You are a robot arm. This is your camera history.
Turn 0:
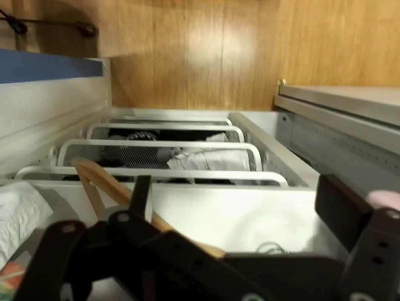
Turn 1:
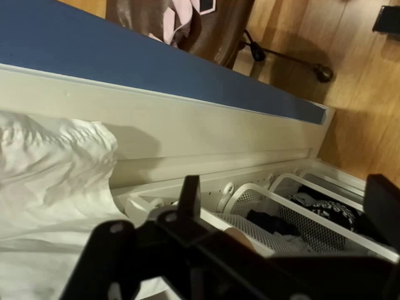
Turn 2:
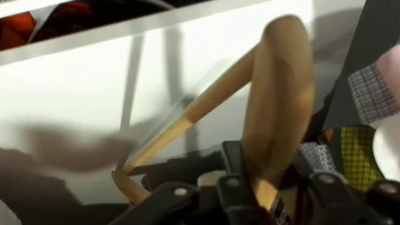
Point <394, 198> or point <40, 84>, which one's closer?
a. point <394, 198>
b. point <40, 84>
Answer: a
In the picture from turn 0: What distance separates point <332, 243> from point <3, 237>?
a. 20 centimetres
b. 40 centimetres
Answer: b
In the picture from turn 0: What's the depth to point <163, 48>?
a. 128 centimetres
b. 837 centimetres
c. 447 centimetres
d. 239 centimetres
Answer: a
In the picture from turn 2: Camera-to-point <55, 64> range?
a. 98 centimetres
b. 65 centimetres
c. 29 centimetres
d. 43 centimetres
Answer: c
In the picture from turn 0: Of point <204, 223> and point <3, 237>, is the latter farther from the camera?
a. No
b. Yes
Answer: a
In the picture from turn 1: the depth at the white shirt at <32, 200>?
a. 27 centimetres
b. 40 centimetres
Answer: a
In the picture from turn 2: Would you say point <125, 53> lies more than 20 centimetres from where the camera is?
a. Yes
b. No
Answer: a
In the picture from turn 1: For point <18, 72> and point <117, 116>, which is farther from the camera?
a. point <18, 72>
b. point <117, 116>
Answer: b
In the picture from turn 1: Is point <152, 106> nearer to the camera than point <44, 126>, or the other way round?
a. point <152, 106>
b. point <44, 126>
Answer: b
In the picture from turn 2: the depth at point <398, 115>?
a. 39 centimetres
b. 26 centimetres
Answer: b
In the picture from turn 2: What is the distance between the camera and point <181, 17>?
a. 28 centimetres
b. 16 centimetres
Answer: a
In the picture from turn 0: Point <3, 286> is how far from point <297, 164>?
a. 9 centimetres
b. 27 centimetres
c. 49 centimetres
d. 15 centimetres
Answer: c
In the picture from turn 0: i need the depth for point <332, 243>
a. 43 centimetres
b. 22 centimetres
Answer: a
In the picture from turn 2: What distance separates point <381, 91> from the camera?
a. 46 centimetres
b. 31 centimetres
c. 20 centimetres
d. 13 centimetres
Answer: b
